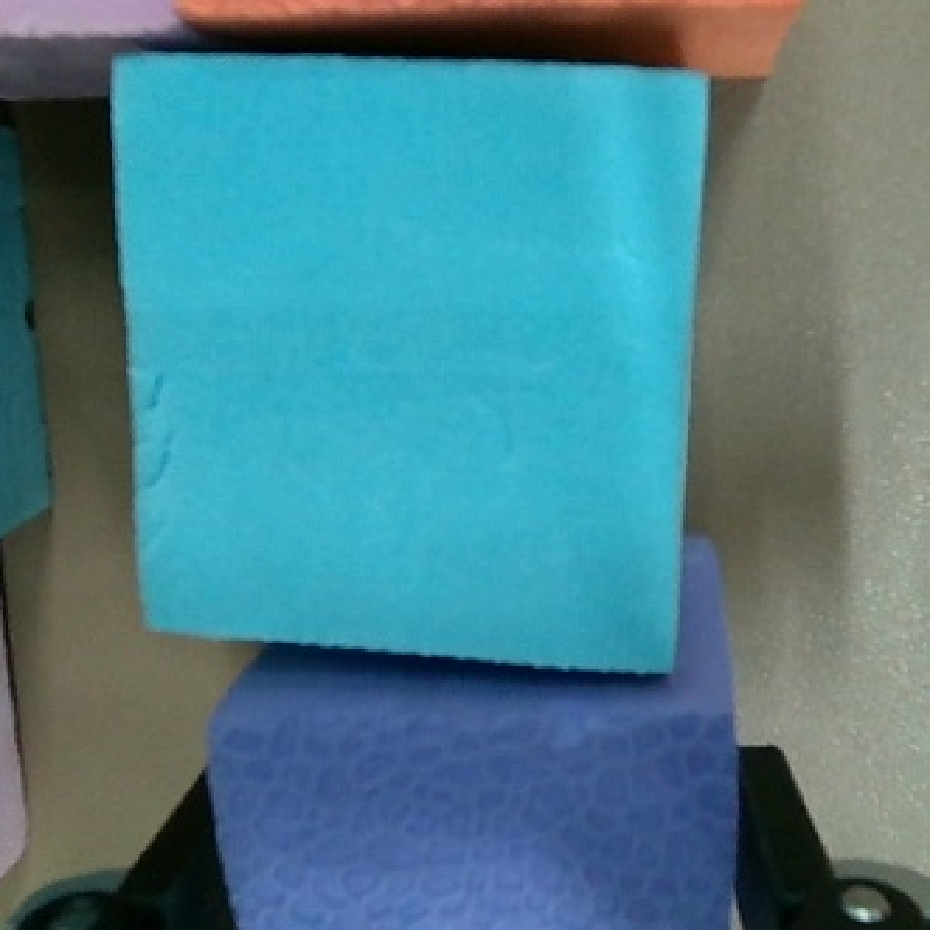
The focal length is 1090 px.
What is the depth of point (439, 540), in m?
0.11
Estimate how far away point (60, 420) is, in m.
0.18
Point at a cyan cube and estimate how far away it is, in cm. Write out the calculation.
Position in the image: (414, 369)
Edges: (382, 650), (412, 60)
Apparent span = sqrt((412 - 382)^2 + (650 - 60)^2) = 591 px
Actual span ≈ 5.9 cm
Depth = focal length * actual span / apparent span = 1090 * 5.9 / 591 = 10.9 cm
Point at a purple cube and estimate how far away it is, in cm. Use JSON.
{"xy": [479, 838], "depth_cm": 12.3}
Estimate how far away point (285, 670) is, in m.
0.13
